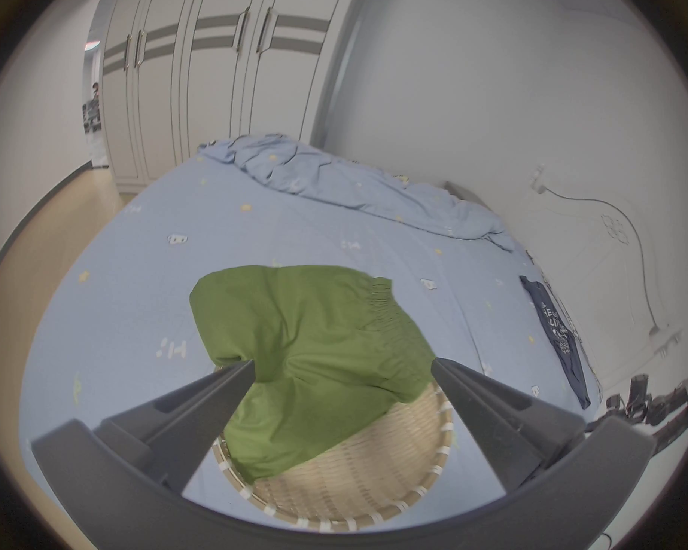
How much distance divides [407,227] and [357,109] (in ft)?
3.773

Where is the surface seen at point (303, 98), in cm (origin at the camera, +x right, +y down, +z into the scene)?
(-19.7, -86.4, 72.3)

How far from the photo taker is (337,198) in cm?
60.7

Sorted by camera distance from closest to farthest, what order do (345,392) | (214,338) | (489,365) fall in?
(214,338) < (345,392) < (489,365)

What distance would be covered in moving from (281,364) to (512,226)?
1.723 meters

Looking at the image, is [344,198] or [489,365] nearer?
[489,365]

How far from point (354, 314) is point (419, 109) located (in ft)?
5.393

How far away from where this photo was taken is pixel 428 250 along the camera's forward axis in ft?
1.970

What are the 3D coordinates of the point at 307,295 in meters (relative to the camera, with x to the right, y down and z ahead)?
(-0.047, 0.027, 0.246)

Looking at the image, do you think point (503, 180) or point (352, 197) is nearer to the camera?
point (352, 197)

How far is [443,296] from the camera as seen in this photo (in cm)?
47.5

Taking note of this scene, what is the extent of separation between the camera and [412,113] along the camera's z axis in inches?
44.74

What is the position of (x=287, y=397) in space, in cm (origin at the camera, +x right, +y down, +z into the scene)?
(-5.2, 11.2, 15.7)

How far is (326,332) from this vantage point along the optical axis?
23.7cm

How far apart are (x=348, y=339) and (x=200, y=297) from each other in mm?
177

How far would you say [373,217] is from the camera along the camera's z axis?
2.058ft

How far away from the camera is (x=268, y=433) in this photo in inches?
5.12

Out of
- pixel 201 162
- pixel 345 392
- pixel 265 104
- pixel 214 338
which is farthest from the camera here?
pixel 265 104

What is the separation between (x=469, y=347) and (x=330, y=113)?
1.597 m

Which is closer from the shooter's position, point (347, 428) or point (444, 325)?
point (347, 428)

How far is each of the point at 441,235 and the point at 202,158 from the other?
1.032 metres

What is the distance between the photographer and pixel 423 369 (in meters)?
0.215

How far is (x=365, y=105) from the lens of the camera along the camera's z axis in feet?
3.647
